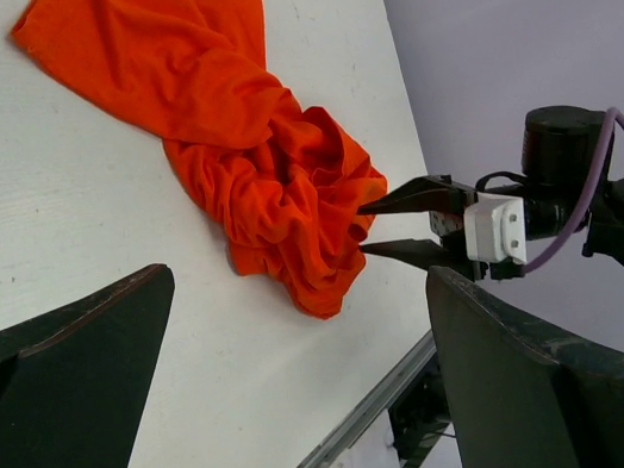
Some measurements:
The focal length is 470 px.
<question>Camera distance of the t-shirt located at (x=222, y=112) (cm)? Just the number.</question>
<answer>39.7</answer>
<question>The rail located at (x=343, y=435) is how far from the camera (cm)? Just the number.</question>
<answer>51.3</answer>
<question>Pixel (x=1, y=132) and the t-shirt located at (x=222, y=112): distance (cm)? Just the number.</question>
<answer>16.5</answer>
